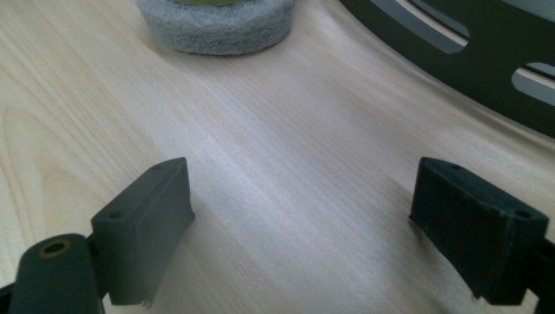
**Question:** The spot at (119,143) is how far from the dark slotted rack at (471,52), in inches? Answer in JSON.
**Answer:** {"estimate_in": 5.8}

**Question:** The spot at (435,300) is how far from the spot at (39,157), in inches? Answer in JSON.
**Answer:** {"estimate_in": 6.1}

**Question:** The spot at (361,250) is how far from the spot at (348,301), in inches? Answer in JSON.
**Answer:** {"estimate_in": 0.7}

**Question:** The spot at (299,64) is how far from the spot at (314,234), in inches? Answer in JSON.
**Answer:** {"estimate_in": 3.2}

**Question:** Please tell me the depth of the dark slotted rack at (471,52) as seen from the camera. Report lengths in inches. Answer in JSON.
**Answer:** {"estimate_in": 4.5}

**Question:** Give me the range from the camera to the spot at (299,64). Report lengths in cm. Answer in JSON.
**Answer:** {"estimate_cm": 13.8}

